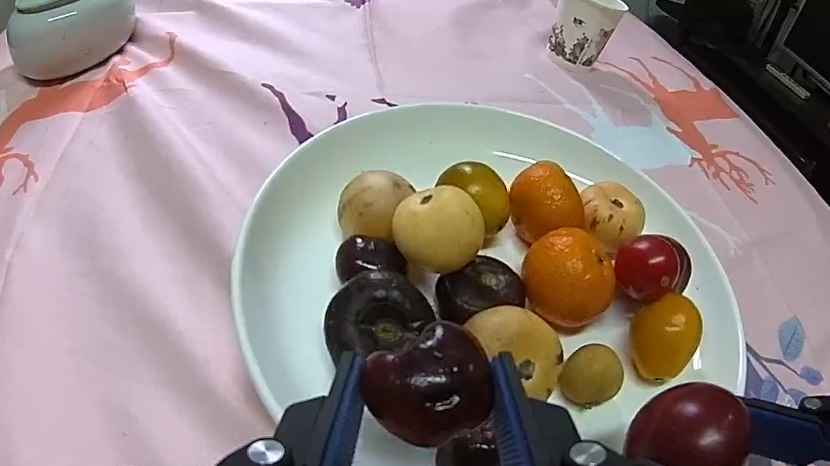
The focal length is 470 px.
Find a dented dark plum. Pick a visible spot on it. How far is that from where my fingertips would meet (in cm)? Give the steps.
Where the fingertips would meet: pixel (424, 367), depth ≈ 13.1 cm
Dented dark plum: pixel (425, 391), depth ≈ 10.7 cm
Ahead = object depth - fingertip depth = 10.7 - 13.1 = -2.4 cm
Right of the fingertips ≈ 0.0 cm
Down from the fingertips ≈ 0.0 cm
Total distance = √(ahead² + right² + down²) = √((-2.4)² + 0.0² + 0.0²) = 2.4 cm
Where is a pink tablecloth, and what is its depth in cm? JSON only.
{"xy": [79, 256], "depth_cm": 20.7}
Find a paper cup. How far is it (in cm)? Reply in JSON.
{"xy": [583, 25], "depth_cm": 40.5}
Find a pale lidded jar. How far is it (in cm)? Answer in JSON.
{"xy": [71, 21], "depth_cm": 29.0}
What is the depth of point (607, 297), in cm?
20.7
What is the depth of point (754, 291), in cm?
27.3
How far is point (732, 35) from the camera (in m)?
0.99
